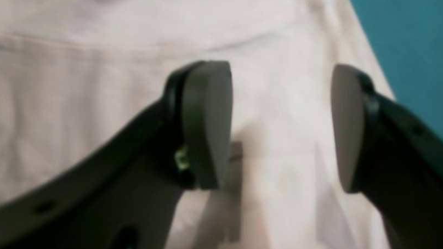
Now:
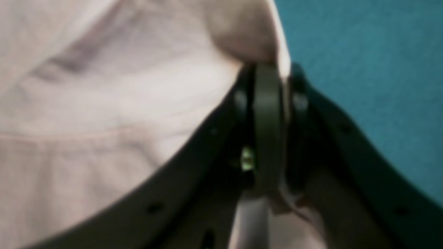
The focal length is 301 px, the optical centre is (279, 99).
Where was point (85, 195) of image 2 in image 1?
[126, 97]
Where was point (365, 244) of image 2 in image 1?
on the gripper
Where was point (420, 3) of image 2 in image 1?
out of view
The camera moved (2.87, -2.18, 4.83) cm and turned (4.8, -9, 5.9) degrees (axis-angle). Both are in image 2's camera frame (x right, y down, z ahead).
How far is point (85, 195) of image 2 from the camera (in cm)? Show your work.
Match in image 1: (126, 97)
Lens distortion: small
With the camera's turn undone = (126, 97) rotated by (-4.8, 9, -5.9) degrees = (183, 134)
Shift in x = 183 - 85 = 98 px
Pixels from centre = 183 - 279 = -96 px
Depth = (focal length × move right - pixels from centre × move ahead) / shift = (301 × 2.87 - (-96) × 4.83) / 98 = (863.87 - (-463.68)) / 98 = 1327.55 / 98 = 13.5 cm
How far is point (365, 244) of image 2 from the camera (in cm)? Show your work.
Match in image 1: it moves with the camera, so can't triangulate
Estimated depth ≈ 6.0 cm
